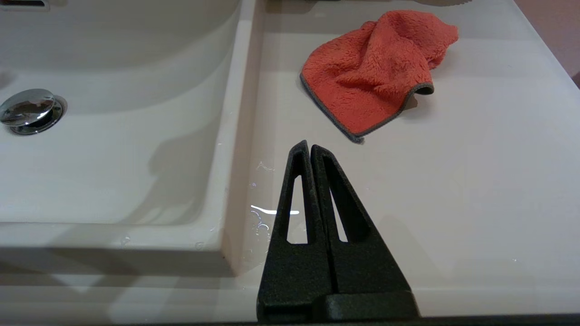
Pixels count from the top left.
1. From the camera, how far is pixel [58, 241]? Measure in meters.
0.178 m
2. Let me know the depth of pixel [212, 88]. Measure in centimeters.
33.4 cm
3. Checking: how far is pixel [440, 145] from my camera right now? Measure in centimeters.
29.2 cm
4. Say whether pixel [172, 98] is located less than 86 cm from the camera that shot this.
Yes
